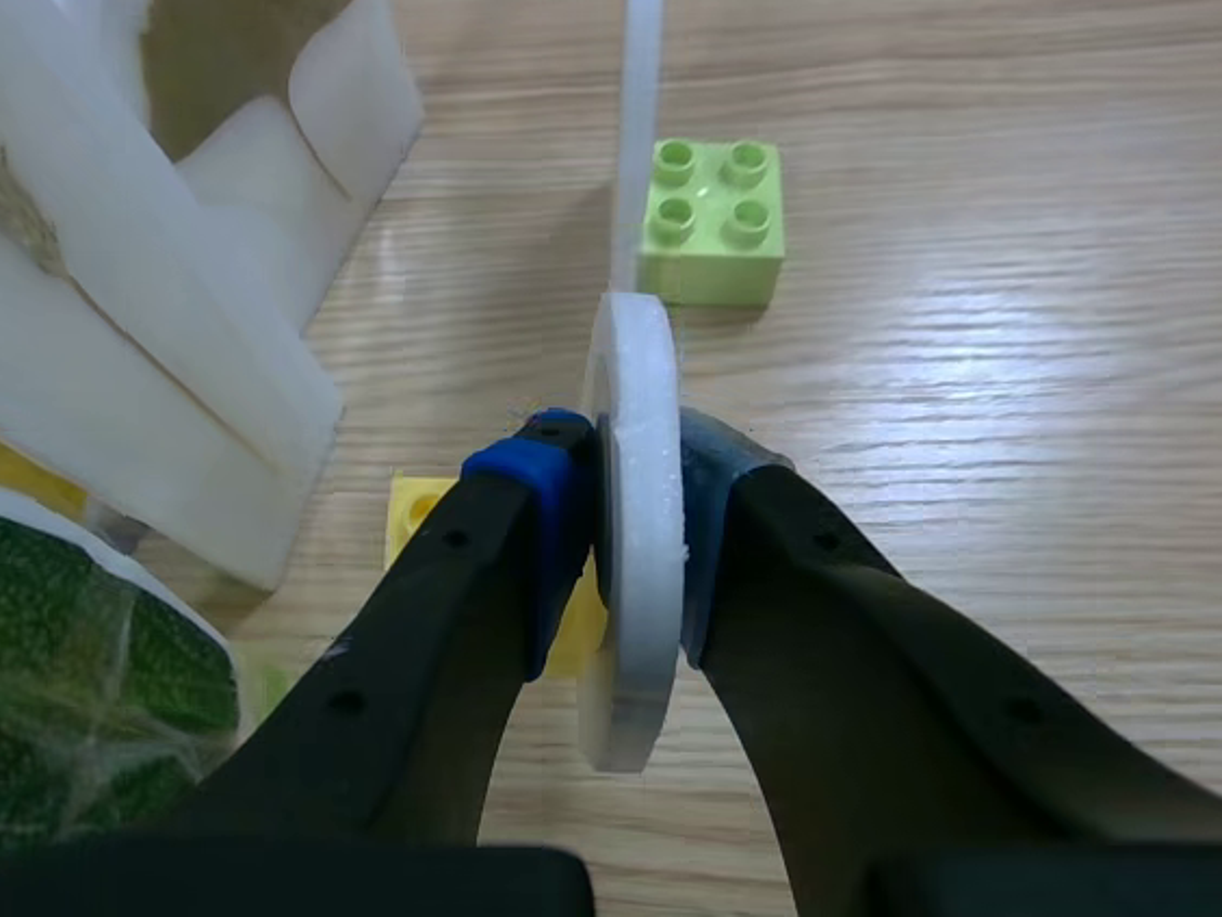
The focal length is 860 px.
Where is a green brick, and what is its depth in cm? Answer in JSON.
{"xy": [711, 228], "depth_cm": 18.3}
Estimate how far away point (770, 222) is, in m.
0.179
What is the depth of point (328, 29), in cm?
18.1
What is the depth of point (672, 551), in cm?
11.7
